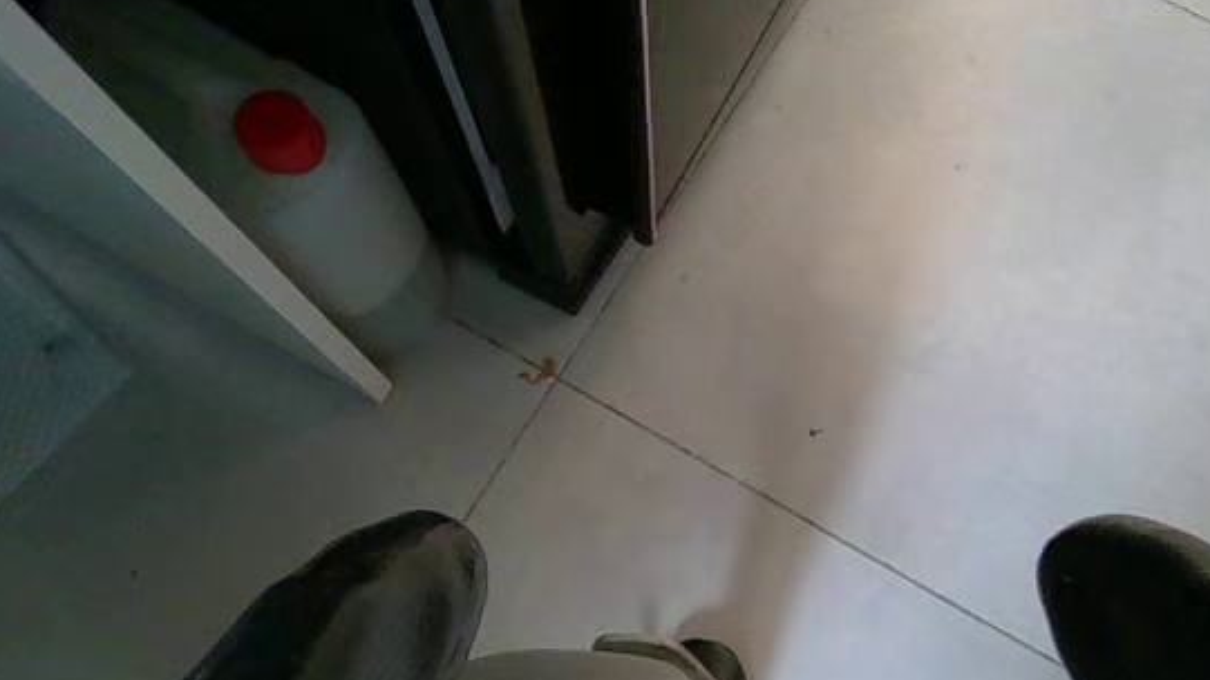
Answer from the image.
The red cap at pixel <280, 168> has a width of 4.4 cm.
